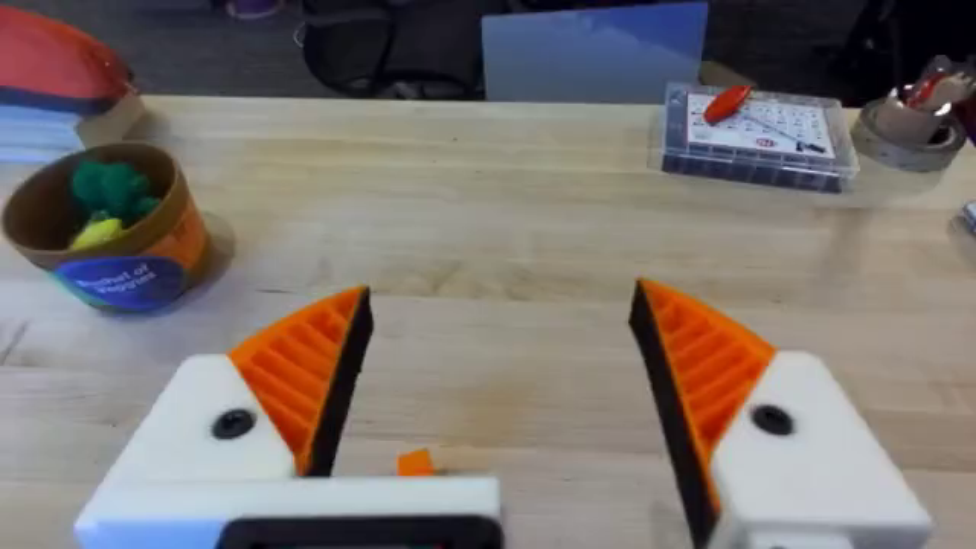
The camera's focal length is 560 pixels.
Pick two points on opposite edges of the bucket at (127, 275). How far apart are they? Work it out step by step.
Actual size ≈ 15.4 cm
Edges: (73, 155), (137, 310)
Apparent size = √((137 - 73)² + (310 - 155)²) = 168 px
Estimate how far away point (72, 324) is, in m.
0.50
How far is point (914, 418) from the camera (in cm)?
42.6
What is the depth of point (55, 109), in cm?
61.7
